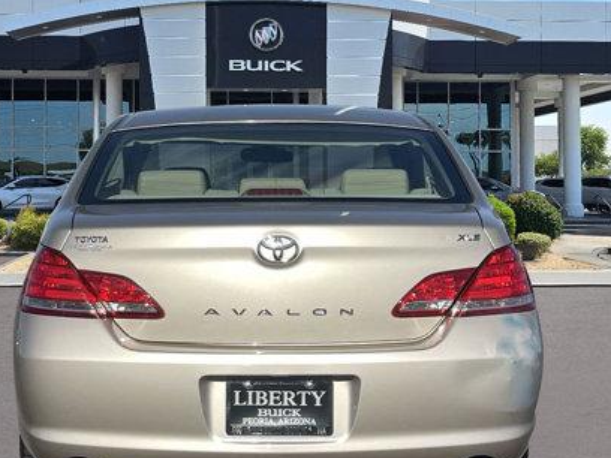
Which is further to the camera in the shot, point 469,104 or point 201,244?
point 469,104

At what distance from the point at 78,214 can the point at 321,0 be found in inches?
930

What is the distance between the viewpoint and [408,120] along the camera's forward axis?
4.70 metres

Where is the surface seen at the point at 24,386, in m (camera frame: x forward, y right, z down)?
(3.55, -1.05, 0.59)

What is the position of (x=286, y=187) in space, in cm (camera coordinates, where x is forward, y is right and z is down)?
(444, -9, -19)

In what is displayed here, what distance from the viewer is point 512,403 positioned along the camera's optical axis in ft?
11.9

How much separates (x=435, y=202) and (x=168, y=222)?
1.14m

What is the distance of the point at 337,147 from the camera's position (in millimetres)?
4931

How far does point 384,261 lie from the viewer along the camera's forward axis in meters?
3.53

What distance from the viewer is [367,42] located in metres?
27.1

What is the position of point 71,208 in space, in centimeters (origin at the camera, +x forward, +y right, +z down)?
(390, -96, -8)

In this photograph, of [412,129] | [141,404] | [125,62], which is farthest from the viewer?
[125,62]

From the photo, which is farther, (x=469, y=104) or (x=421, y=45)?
(x=469, y=104)

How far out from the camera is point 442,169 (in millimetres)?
4354

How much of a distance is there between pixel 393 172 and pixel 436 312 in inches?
44.3

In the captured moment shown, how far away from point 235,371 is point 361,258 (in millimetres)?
614

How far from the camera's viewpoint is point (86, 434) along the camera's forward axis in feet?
11.4

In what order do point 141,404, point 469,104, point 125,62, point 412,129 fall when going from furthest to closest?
point 469,104 > point 125,62 > point 412,129 > point 141,404

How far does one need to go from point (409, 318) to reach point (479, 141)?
40.0m

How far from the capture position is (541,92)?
47226 mm

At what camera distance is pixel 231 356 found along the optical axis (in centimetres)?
345

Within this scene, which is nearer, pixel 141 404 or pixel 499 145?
pixel 141 404

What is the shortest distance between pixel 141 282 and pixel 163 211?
347 mm
